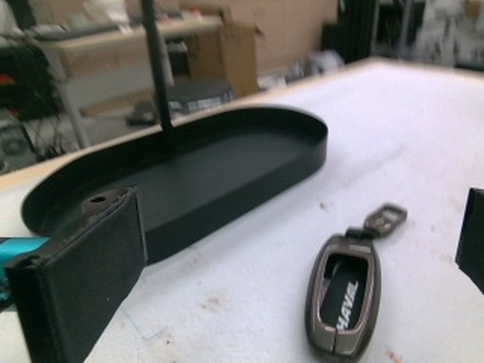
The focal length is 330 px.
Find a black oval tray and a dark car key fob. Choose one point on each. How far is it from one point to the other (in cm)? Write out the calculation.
Black oval tray: at (235, 155), depth: about 38.1 cm
Dark car key fob: at (344, 288), depth: about 20.0 cm
Gap in the image plane: about 12.7 cm
Depth gap = 38.1 - 20.0 = 18.1 cm
Straight-line distance = sqrt(gap in the image plane^2 + depth gap^2) = sqrt(12.7^2 + 18.1^2) = 22.1 cm
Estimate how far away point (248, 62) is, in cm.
223.9
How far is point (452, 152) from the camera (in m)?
0.38
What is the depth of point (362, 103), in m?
0.56
